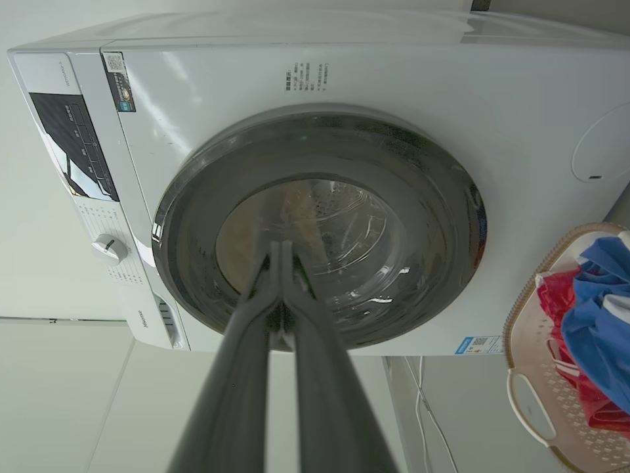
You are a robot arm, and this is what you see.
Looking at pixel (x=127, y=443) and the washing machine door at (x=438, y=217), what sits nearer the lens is the washing machine door at (x=438, y=217).
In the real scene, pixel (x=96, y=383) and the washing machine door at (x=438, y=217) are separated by 157 centimeters, point to point.
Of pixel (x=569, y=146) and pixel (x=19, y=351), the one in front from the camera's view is pixel (x=569, y=146).
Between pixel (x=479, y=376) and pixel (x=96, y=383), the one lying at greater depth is pixel (x=96, y=383).
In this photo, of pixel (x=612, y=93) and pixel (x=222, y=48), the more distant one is pixel (x=612, y=93).
